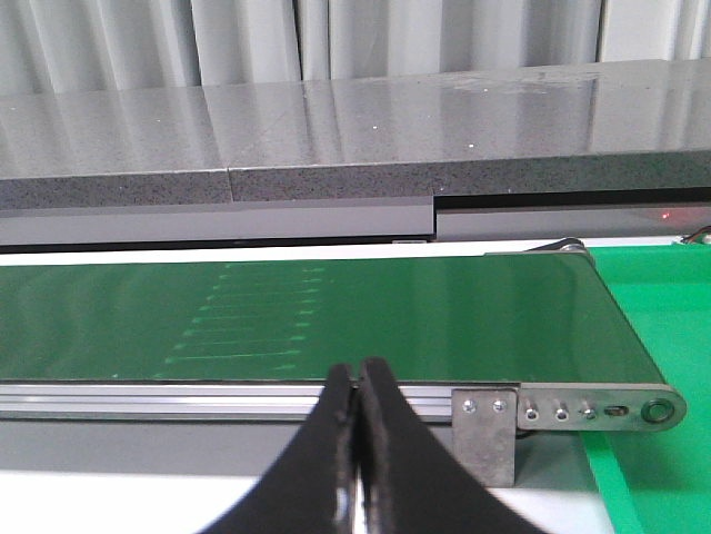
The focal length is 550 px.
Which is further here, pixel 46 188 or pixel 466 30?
pixel 466 30

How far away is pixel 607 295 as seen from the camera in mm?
357

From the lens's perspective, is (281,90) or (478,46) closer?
(281,90)

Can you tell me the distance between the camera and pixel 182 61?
3.903ft

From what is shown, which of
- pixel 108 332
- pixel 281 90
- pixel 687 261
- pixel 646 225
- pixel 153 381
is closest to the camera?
pixel 153 381

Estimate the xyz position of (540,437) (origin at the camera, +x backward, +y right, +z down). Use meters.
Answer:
(-0.345, 0.118, 0.115)

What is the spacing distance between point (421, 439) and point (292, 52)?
3.850ft

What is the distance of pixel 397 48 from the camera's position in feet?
3.811

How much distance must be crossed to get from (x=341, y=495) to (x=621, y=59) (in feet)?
4.032

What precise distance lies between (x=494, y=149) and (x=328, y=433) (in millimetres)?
537

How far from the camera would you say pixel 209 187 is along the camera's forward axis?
0.598 m

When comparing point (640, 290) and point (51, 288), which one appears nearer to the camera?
point (51, 288)

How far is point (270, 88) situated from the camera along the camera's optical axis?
1092 millimetres

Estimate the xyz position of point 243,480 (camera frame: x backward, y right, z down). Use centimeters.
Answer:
(-33.3, -6.5, 13.6)

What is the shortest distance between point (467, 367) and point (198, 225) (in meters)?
0.420

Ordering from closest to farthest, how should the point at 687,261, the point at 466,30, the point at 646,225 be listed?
1. the point at 687,261
2. the point at 646,225
3. the point at 466,30

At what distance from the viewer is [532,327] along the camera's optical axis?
33.0cm

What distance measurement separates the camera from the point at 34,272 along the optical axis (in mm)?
452

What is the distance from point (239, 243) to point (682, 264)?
0.449 meters

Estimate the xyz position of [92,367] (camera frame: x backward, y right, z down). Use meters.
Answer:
(-0.327, -0.154, 0.067)

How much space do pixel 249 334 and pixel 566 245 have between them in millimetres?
251

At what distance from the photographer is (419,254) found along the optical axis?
58.7cm

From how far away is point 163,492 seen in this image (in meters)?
0.329
